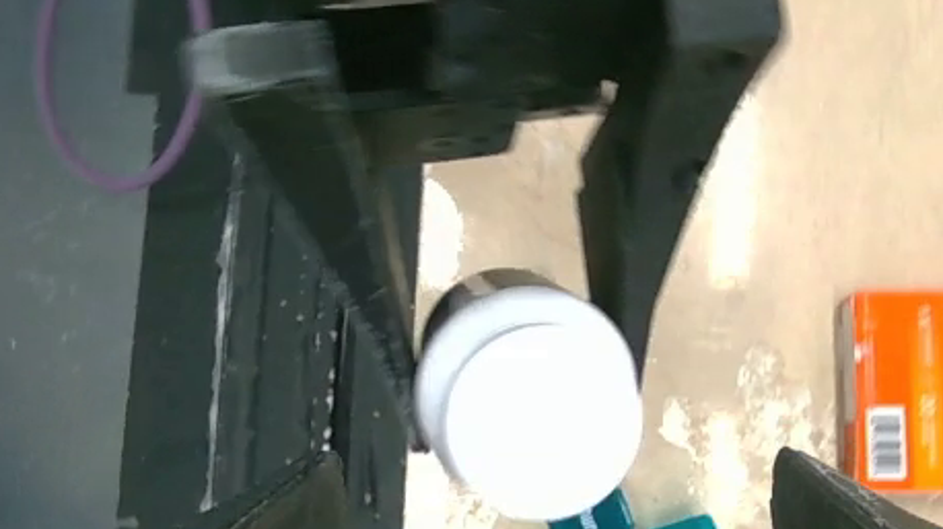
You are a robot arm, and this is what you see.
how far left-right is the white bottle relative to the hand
left: 5 mm
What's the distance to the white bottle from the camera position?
approx. 156 mm
